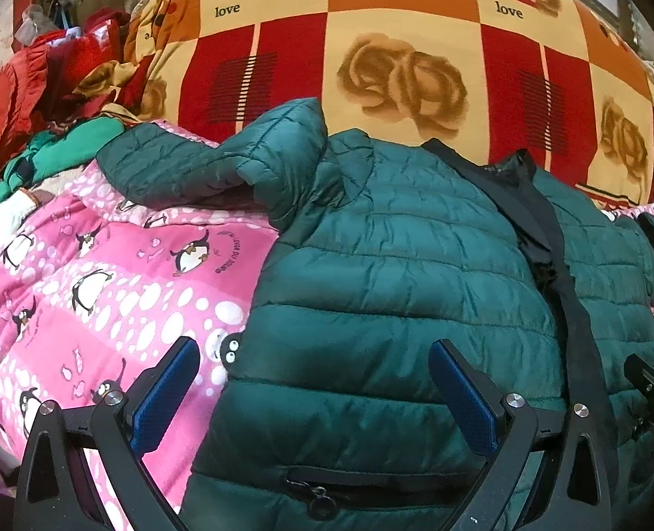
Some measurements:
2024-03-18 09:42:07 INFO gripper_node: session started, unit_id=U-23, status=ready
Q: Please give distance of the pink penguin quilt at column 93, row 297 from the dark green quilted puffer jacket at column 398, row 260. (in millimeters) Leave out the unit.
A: 264
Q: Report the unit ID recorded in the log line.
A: The unit ID in the log line is U-23.
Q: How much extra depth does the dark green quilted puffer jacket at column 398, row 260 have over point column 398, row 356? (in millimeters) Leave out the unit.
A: 45
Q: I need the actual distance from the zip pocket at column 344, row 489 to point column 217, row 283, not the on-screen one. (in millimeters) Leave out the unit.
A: 160
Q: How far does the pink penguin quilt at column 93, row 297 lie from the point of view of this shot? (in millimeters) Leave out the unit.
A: 186
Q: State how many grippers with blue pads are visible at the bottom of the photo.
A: Two grippers
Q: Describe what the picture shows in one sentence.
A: A dark green quilted jacket with a black strap lies on pink penguin-print fabric, with a red, orange and cream rose-patterned cloth behind it and two black grippers with blue pads in the foreground.
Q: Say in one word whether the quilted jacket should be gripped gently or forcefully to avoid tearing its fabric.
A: Gently
